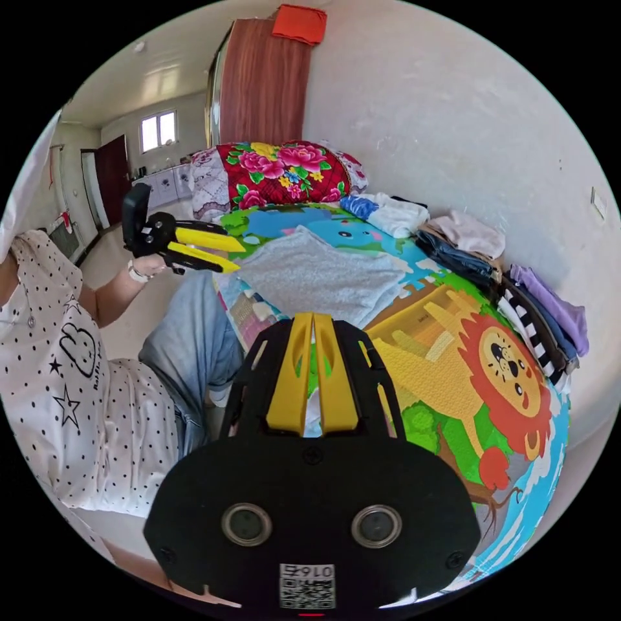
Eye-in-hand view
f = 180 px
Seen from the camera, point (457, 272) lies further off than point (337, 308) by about 7.4 in.
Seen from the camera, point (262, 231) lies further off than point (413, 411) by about 13.6 in.
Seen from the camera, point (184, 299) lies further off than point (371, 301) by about 3.6 in.
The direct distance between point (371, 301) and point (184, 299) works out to 19.8 in.
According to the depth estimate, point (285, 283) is 14.7 in from the camera.
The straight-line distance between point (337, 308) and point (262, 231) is 16.1 in.
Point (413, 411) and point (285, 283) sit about 12.8 in from each other.
